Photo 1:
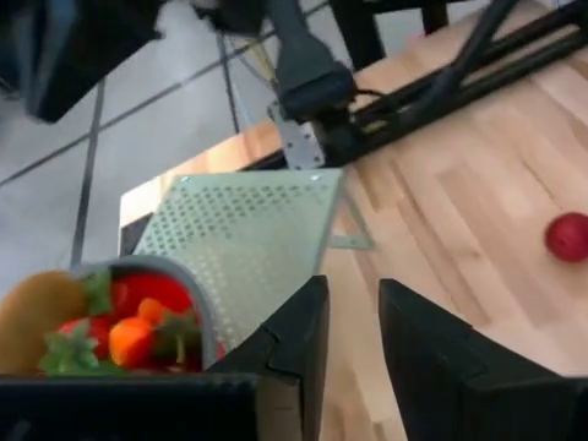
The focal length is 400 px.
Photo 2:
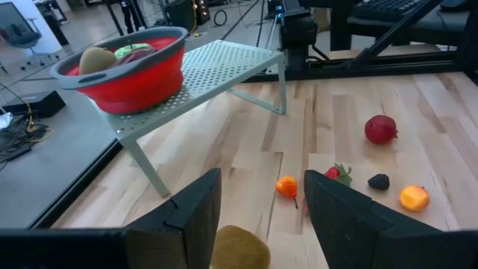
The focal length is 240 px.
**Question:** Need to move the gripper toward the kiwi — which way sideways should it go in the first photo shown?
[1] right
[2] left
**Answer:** 2

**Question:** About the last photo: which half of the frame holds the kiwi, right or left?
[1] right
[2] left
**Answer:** 2

